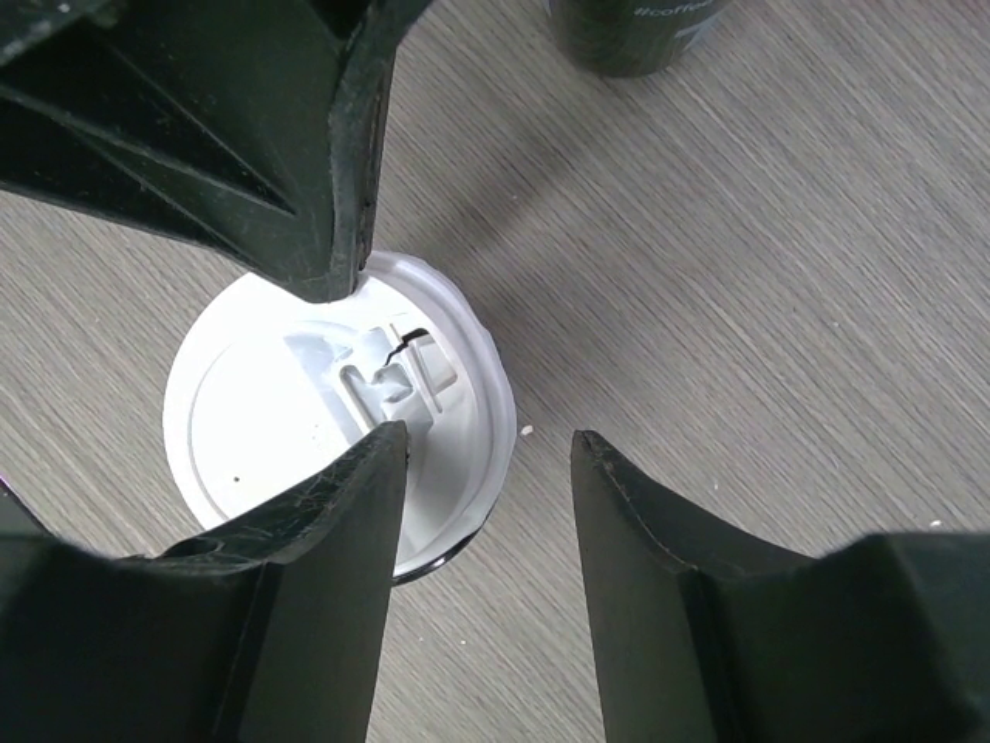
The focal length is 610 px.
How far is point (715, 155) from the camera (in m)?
0.24
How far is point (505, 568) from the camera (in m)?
0.26
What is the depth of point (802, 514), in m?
0.25
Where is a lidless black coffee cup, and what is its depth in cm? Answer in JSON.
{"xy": [610, 37], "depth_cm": 19.7}
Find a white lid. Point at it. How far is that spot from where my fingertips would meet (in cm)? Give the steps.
Where the fingertips would meet: at (485, 444), depth ~ 14.9 cm
White lid: at (280, 380), depth ~ 15.2 cm
Ahead = object depth - fingertip depth = 15.2 - 14.9 = 0.3 cm
Right of the fingertips ~ -5.2 cm
Down from the fingertips ~ -1.6 cm
Distance = sqrt(ahead**2 + right**2 + down**2) = sqrt(0.3**2 + (-5.2)**2 + (-1.6)**2) = 5.4 cm
